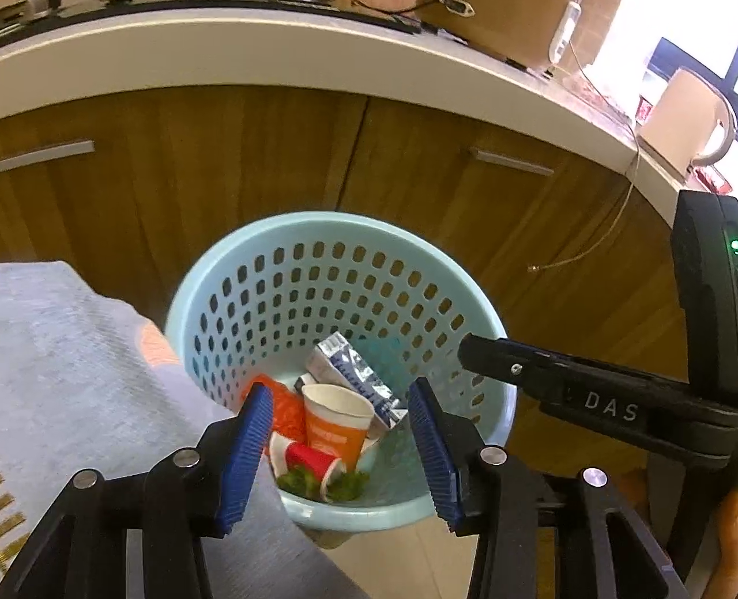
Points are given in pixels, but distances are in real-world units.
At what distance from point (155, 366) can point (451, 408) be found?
26.1 centimetres

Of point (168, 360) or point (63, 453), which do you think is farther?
point (168, 360)

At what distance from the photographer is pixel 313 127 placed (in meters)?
0.274

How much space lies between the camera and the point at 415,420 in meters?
0.110

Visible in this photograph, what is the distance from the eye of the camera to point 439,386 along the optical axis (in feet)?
1.156

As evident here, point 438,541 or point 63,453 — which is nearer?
point 63,453

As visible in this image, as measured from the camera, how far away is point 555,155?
1.250ft

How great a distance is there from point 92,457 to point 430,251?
0.310m

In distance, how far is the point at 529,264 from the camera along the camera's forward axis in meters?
0.594

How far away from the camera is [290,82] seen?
219 millimetres

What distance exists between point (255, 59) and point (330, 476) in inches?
14.53

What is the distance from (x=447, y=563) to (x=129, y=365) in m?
0.842

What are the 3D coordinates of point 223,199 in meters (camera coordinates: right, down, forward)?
(-0.134, -0.094, 0.301)

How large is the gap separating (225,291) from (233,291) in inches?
0.54

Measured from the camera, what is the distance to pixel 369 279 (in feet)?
1.231

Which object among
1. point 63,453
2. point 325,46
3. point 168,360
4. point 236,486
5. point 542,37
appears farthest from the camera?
point 542,37

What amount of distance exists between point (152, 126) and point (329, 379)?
1.055ft

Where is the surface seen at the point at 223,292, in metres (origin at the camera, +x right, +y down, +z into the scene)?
(-0.123, -0.006, 0.283)

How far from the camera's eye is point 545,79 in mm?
560

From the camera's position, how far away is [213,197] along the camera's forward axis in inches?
11.58

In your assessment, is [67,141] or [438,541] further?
[438,541]

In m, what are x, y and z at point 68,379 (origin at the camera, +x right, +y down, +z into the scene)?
(-0.138, 0.037, 0.117)

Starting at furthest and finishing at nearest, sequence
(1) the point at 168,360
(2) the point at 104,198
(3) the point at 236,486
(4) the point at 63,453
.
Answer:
1. (2) the point at 104,198
2. (1) the point at 168,360
3. (4) the point at 63,453
4. (3) the point at 236,486
